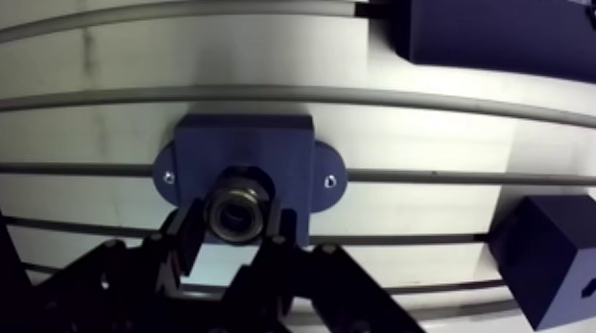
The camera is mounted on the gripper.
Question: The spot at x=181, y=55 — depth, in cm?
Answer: Looks like 19.4cm.

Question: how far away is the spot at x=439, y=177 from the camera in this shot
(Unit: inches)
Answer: The spot at x=439, y=177 sits about 9.2in away.

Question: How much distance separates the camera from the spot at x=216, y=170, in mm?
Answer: Roughly 196mm from the viewpoint.

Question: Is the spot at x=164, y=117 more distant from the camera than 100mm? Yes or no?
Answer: Yes.

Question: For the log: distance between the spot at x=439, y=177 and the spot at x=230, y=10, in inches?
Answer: 6.6in or so.

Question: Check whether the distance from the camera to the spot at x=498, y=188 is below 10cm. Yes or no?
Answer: No.

